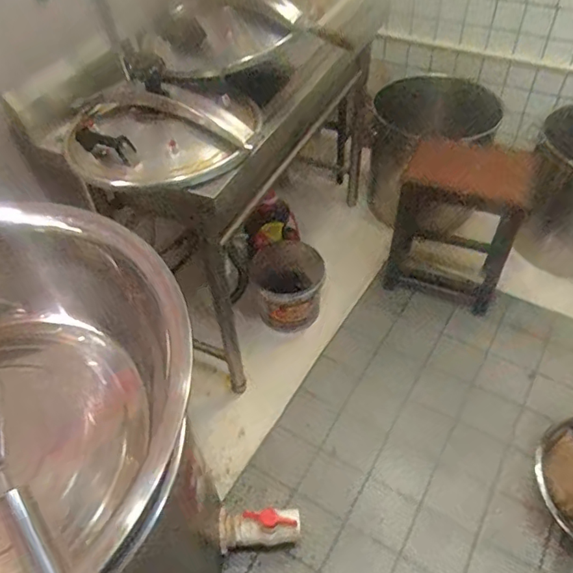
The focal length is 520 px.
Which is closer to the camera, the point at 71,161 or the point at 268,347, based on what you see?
the point at 71,161

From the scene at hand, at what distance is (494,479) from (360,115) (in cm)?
139.1

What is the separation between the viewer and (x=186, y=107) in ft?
3.61

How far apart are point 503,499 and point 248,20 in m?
1.32

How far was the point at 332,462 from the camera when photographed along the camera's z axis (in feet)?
4.87

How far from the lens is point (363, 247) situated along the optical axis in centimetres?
199.7

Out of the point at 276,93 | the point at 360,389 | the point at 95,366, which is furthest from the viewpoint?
the point at 360,389

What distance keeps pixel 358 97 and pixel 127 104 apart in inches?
42.78

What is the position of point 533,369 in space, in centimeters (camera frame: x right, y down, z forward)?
(80.0, 27.0, 166.8)

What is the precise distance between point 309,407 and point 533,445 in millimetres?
638

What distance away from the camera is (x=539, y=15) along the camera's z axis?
6.142 feet

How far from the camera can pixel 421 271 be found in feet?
6.30

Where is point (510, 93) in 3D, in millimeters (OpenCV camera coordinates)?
(914, -789, 2106)

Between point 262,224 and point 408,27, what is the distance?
1.05m

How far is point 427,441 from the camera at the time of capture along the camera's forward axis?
152.0 centimetres

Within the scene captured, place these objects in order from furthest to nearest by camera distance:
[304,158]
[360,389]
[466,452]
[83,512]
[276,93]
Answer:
1. [304,158]
2. [360,389]
3. [466,452]
4. [276,93]
5. [83,512]

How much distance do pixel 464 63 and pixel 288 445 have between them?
5.551ft

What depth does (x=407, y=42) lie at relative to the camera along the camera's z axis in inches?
84.47

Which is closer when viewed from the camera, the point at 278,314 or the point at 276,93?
the point at 276,93

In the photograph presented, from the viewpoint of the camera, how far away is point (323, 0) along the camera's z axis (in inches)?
63.32

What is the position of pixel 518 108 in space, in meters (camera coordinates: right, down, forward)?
(0.961, -0.737, 2.140)

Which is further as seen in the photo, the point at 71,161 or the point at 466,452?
the point at 466,452

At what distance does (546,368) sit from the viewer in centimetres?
168.2
